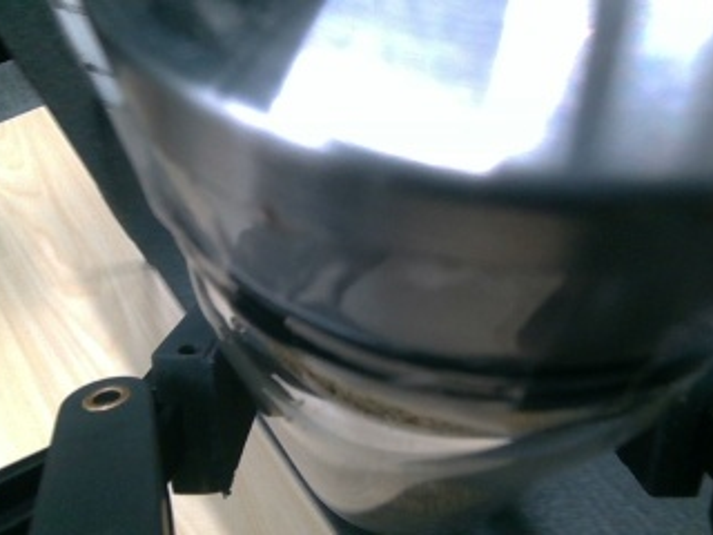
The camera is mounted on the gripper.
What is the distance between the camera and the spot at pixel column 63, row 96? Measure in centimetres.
17.7 centimetres.

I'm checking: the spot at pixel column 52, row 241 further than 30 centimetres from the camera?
yes

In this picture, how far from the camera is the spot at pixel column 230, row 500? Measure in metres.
Close to 0.309 metres.

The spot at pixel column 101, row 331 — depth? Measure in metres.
Somewhere near 0.365 metres.

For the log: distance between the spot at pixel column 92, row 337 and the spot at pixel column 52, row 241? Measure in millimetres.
They're about 100 millimetres apart.

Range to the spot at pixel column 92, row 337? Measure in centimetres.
Depth: 36.1 centimetres.

